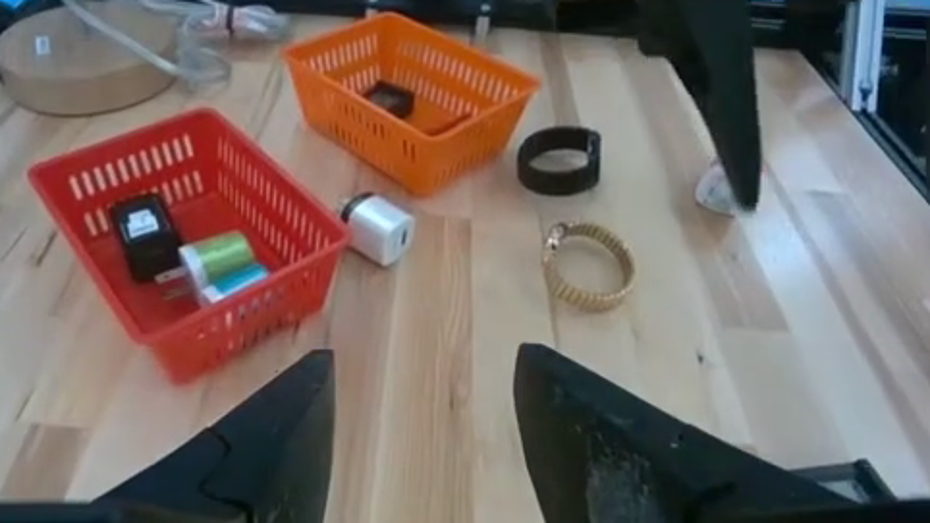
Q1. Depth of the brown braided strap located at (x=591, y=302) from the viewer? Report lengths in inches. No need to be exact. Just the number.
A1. 14

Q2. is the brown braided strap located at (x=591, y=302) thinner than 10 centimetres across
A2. Yes.

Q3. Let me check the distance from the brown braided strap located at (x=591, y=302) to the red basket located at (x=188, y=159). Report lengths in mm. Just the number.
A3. 256

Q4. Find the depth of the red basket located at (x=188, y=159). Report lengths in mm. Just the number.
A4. 389

